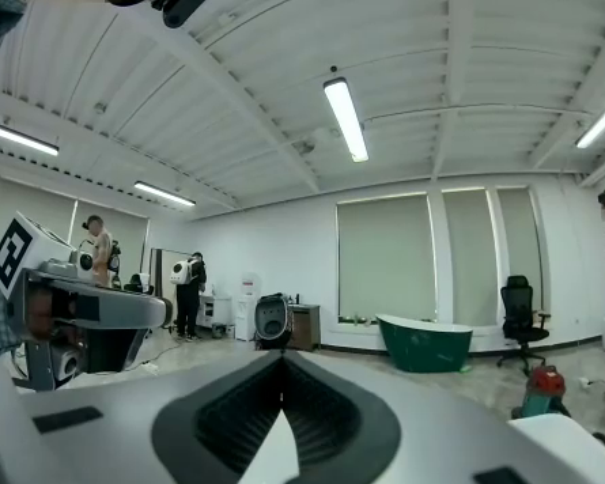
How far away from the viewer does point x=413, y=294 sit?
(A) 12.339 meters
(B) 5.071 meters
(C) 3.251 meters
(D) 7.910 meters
C

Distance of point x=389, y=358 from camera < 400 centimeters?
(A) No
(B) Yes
B

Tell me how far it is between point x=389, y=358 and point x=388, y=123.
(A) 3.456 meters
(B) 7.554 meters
A

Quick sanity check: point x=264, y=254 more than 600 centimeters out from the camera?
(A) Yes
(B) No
B

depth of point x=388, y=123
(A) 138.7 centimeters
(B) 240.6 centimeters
B

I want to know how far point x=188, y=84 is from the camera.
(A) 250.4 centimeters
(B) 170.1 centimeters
B

